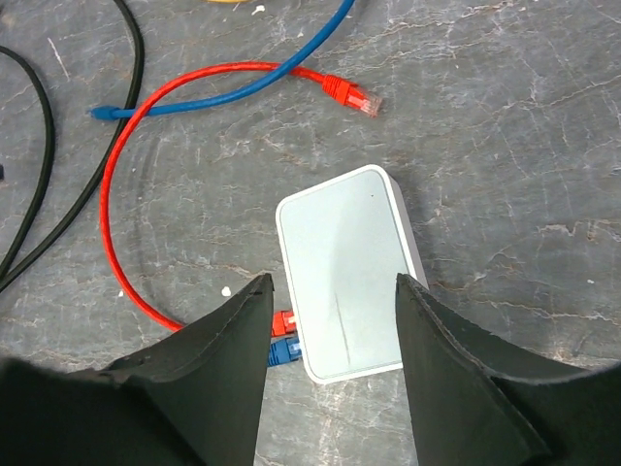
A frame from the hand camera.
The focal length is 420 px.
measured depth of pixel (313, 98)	27 centimeters.
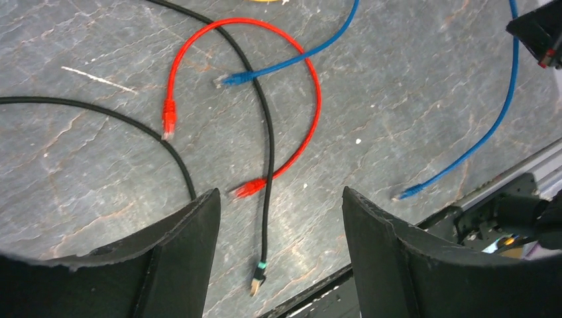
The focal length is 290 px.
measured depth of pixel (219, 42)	33 centimeters.
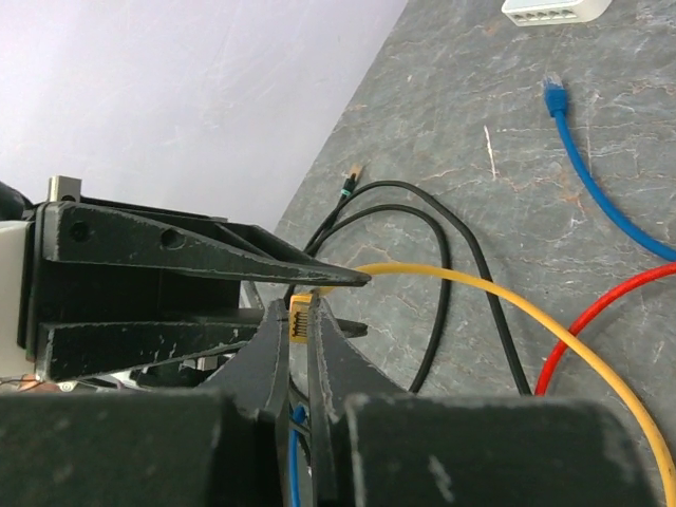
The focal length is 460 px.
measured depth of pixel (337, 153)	69 centimeters.
